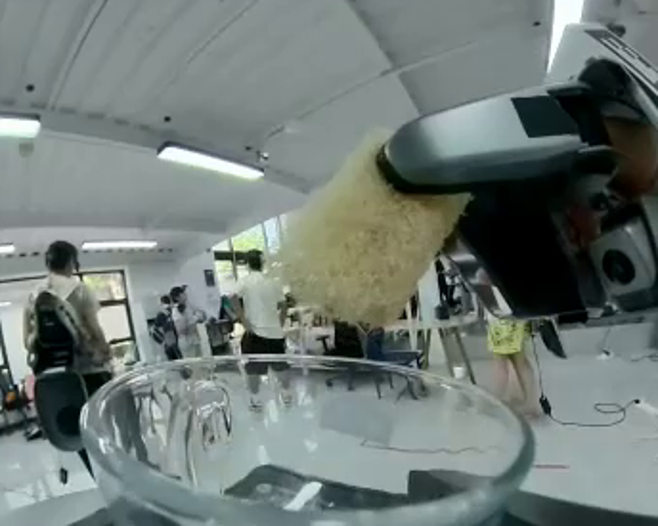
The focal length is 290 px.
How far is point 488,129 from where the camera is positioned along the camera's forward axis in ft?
0.302

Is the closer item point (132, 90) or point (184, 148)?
point (132, 90)

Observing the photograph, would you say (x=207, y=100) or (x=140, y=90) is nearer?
(x=140, y=90)

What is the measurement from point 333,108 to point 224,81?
42.87 inches

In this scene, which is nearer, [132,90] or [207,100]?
[132,90]

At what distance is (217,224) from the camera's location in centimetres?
497.6

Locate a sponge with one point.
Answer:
(356, 240)

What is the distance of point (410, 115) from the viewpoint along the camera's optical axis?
3.119 m

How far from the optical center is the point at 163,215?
4024mm

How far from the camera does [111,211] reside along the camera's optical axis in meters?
3.353

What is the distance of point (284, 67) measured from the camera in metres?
2.181

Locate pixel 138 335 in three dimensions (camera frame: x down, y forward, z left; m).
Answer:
(1.281, 4.808, 3.732)

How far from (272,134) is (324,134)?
61.5 cm

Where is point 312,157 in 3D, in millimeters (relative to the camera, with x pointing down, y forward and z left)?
(-1352, 3739, 191)

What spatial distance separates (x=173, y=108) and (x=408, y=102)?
214.9cm

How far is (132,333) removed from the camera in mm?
4900

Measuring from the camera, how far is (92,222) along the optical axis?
3223 mm

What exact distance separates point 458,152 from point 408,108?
3.347 meters
